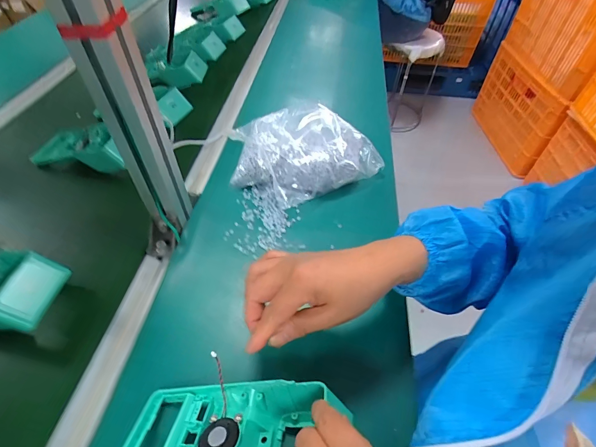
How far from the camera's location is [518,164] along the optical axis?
1.60 metres

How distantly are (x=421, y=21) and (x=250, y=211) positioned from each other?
4.888ft

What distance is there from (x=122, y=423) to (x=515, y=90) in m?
2.00

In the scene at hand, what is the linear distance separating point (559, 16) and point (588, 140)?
554 mm

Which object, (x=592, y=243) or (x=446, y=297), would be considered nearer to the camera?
(x=592, y=243)

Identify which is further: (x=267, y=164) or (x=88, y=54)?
(x=267, y=164)

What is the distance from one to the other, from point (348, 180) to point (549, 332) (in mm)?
347

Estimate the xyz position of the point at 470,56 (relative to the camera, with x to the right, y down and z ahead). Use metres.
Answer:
(1.060, -1.028, 2.024)

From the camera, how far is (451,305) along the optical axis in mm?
342

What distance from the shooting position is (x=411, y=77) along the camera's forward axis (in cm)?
202.1

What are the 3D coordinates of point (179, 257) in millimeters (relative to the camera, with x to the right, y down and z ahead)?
(-158, 45, 428)

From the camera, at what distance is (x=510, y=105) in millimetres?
1655

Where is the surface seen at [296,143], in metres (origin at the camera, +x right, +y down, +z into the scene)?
(-0.002, -0.126, 0.512)

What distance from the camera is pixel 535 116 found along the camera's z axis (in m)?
1.45

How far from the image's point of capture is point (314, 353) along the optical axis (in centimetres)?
35.0

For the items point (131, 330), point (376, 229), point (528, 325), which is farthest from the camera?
point (376, 229)

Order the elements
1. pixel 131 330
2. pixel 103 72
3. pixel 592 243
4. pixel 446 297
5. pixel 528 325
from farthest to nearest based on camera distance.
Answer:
pixel 131 330 → pixel 446 297 → pixel 103 72 → pixel 592 243 → pixel 528 325

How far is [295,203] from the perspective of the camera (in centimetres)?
48.3

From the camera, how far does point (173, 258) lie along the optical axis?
427 millimetres

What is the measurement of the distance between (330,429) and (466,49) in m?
2.34

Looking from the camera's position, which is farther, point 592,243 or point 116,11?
point 116,11

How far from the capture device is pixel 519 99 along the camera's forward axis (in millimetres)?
1615

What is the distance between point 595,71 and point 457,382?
1.49 metres
